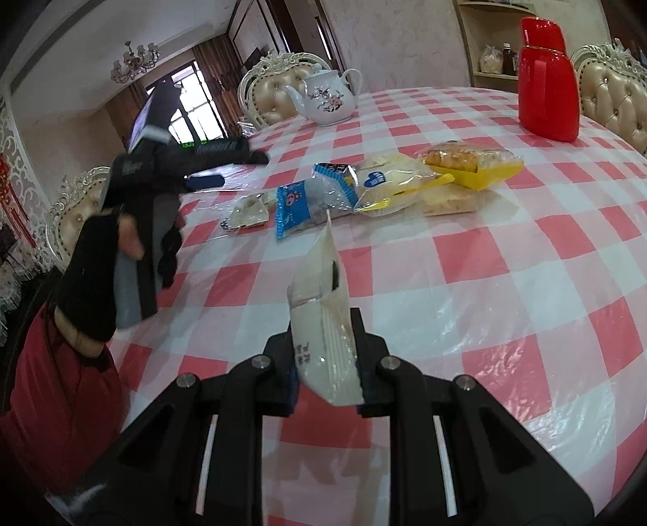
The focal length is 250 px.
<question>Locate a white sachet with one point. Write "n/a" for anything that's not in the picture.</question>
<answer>(324, 324)</answer>
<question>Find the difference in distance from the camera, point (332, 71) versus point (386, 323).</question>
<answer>~0.325 m.</answer>
